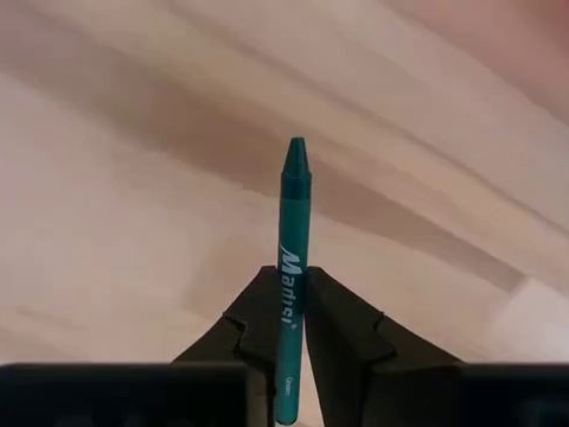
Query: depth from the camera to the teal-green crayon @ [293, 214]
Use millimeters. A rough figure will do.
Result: 95 mm
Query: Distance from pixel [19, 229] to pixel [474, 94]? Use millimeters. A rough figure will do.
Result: 197 mm
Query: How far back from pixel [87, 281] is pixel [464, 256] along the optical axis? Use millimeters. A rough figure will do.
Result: 27 mm
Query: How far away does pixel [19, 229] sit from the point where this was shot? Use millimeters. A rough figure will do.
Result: 153 mm
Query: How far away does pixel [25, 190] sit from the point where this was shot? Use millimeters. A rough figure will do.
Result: 147 mm
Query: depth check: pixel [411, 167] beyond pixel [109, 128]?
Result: yes
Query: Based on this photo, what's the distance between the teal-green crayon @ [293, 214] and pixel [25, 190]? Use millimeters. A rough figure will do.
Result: 119 mm
